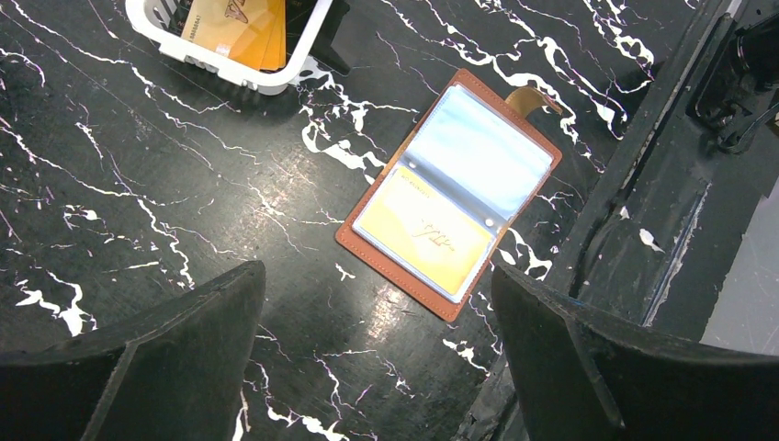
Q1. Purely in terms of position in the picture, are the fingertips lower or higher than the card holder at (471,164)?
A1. lower

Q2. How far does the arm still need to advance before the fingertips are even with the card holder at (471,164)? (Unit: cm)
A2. around 13.7 cm

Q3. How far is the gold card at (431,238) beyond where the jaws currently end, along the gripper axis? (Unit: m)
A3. around 0.092 m

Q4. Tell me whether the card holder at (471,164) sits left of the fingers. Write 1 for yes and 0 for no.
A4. 0

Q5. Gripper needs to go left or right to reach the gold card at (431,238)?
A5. right

